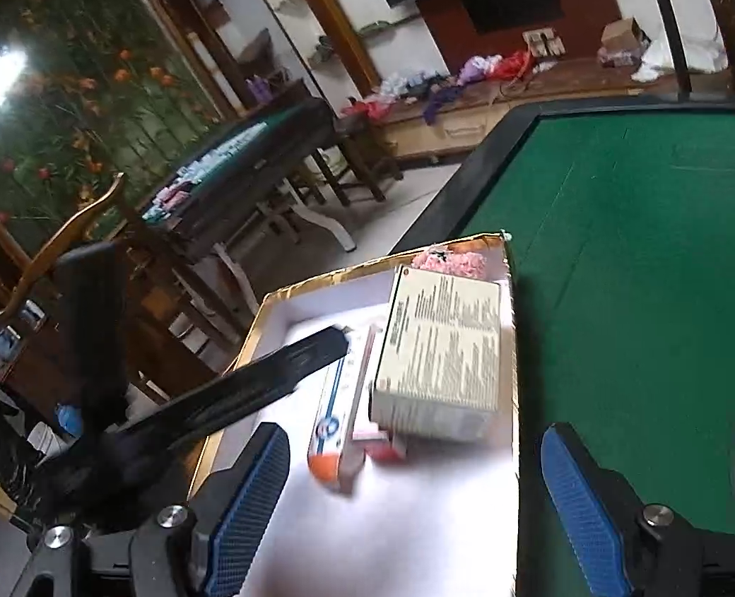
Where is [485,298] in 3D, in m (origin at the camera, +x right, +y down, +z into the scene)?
(0.076, 0.000, 0.275)

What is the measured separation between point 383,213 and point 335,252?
0.339 m

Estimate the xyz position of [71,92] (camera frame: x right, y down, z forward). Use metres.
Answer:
(-1.988, -1.345, 2.139)

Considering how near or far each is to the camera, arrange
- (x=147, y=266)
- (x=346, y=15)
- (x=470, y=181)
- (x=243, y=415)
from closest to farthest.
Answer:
(x=243, y=415) → (x=470, y=181) → (x=147, y=266) → (x=346, y=15)

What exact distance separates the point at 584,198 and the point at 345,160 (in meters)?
2.294

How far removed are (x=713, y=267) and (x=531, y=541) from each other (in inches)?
9.28

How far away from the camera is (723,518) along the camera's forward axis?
14.4 centimetres

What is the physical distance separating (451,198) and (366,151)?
2.063 m

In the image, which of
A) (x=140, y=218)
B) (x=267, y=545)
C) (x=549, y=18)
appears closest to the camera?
(x=267, y=545)

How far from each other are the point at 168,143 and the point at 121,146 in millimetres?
358

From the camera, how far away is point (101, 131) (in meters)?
2.360

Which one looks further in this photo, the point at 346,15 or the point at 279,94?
the point at 279,94

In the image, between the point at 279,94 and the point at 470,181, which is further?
the point at 279,94

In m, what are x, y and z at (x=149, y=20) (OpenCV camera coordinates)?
(-1.642, -2.004, 2.404)

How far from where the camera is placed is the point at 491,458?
24.5cm

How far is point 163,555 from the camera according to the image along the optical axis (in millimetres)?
63

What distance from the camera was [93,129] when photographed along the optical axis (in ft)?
7.607

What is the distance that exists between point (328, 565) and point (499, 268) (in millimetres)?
237

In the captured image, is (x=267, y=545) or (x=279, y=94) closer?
(x=267, y=545)

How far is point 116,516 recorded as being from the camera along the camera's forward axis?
0.138 meters

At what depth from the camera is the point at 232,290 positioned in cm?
225.4

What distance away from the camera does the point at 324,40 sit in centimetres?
256.1

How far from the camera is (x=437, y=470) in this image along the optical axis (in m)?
0.257
